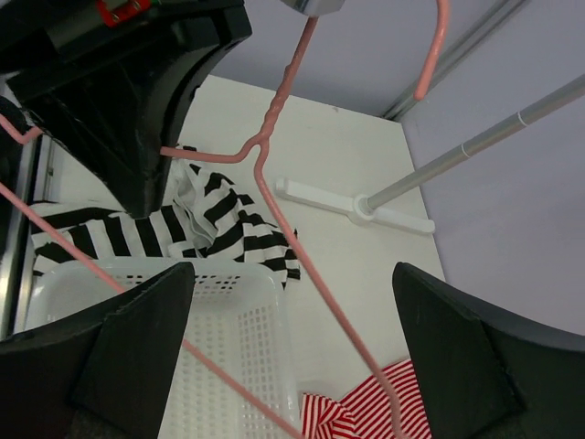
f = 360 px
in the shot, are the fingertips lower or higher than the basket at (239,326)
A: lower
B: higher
B
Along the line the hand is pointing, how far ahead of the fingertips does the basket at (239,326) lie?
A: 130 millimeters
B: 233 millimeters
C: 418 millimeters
A
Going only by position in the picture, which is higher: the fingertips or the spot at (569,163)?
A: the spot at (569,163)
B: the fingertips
A
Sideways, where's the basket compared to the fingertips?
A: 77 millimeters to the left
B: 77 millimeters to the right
A
